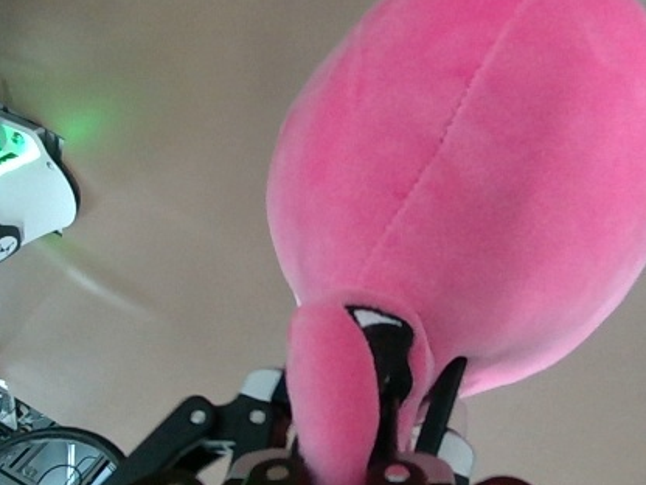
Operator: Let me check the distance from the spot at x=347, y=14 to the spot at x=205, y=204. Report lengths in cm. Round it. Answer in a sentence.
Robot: The spot at x=205, y=204 lies at a distance from the spot at x=347, y=14 of about 32 centimetres.
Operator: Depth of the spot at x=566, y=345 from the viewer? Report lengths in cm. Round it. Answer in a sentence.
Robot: In camera coordinates, the spot at x=566, y=345 has a depth of 20 centimetres.
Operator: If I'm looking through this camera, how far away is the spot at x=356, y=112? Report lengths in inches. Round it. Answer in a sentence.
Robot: The spot at x=356, y=112 appears at a camera distance of 7 inches.
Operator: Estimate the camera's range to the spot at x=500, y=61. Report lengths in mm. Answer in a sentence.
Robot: The camera is separated from the spot at x=500, y=61 by 178 millimetres.
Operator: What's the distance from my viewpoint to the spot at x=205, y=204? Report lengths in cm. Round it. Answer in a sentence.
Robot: The spot at x=205, y=204 appears at a camera distance of 75 centimetres.
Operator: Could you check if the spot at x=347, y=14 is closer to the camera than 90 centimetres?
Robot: Yes
